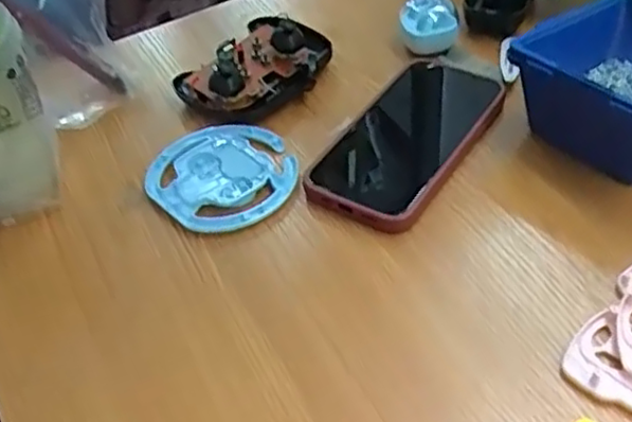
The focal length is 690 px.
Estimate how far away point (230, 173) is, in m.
0.47
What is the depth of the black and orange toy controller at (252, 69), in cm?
54.0
